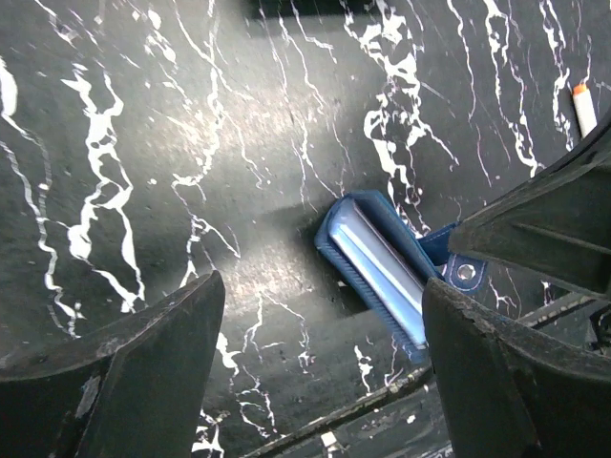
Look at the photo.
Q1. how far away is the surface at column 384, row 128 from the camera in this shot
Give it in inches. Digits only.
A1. 12.4

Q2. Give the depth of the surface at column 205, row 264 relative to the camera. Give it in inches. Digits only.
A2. 11.2

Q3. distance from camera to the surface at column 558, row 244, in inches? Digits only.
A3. 7.6

